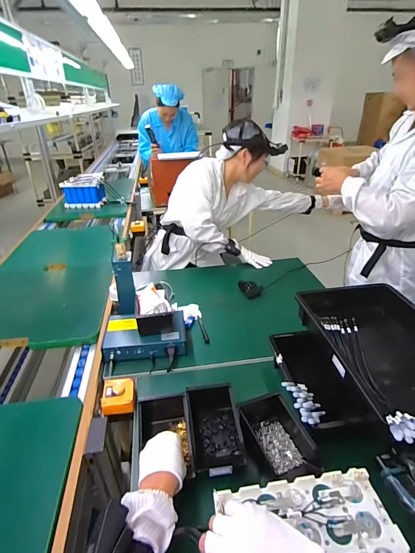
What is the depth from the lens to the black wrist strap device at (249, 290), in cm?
118.5
